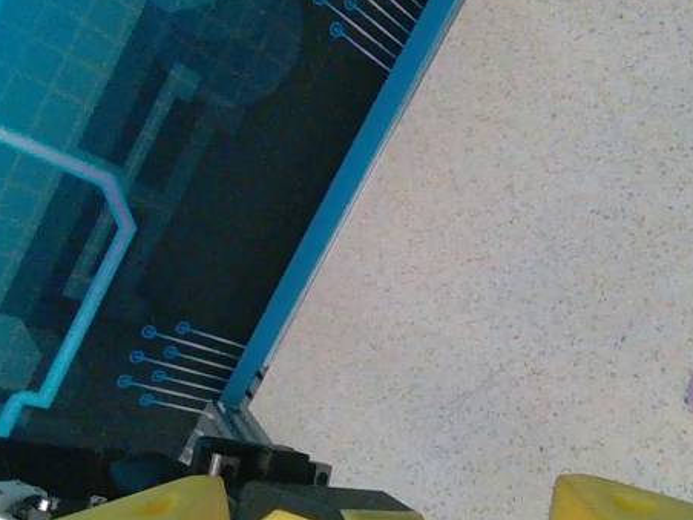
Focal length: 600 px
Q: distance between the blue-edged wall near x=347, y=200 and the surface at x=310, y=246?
0.082 m
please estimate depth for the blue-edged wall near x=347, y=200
0.792 m
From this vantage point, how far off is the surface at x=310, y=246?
0.817 m
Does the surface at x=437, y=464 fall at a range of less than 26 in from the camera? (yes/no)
yes
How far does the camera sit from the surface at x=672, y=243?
0.434 m
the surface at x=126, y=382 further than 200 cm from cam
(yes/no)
no
